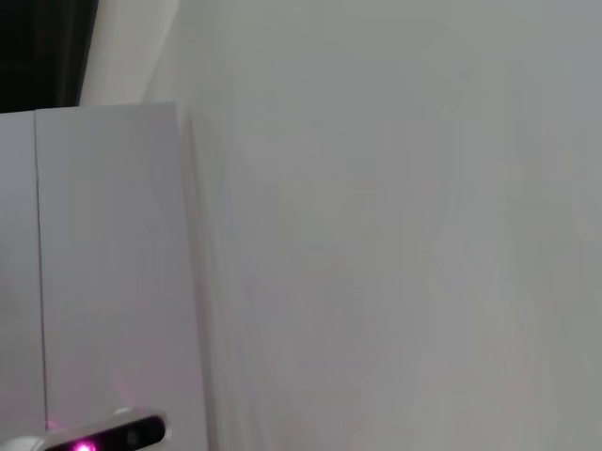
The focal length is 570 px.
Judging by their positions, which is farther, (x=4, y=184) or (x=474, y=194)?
(x=4, y=184)

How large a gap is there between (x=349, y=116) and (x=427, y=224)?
149 mm

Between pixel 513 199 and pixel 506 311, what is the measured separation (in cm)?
7.4

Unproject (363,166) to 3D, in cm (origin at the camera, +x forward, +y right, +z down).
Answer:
(51.7, 5.1, -5.5)

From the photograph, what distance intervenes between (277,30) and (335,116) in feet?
0.586

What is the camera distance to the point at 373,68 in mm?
499

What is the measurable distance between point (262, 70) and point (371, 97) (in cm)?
24.8

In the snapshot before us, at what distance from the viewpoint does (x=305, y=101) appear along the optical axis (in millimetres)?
614

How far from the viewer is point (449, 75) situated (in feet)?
1.371

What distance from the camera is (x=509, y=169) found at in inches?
14.64

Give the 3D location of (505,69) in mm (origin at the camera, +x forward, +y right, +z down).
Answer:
(372, 128, -102)

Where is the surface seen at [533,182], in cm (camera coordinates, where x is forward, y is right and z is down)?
(35.5, 14.0, -2.7)

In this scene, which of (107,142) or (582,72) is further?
(107,142)

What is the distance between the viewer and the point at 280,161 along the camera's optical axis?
672mm

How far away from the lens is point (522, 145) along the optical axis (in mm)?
362

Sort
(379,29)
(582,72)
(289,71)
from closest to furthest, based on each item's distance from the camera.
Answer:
(582,72) → (379,29) → (289,71)

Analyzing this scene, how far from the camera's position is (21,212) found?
84.4cm

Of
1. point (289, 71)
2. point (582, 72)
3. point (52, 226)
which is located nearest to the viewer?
point (582, 72)

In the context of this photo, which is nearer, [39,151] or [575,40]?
[575,40]

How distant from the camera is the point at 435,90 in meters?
0.431

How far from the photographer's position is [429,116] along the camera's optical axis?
1.432ft

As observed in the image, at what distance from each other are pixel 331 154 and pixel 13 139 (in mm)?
554

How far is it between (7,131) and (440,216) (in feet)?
2.336
